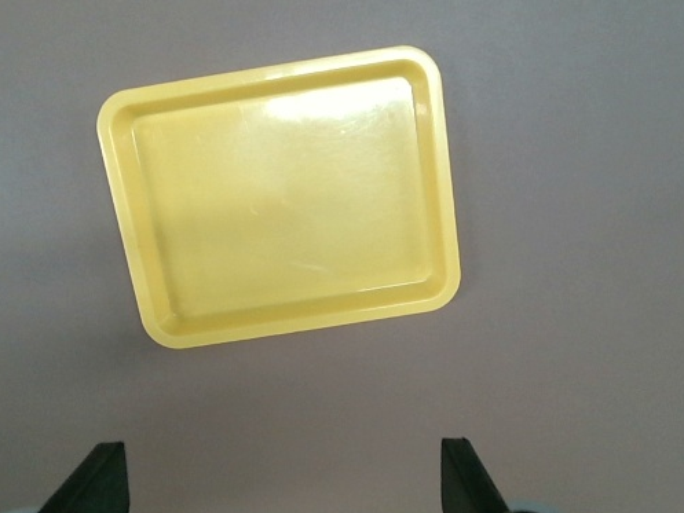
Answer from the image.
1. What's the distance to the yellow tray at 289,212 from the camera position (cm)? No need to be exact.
55
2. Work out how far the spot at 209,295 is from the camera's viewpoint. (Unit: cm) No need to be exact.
57
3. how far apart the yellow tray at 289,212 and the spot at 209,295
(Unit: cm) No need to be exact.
12
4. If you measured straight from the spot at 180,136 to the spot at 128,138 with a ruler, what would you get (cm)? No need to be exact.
5
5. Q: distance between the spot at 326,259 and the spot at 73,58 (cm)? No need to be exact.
32
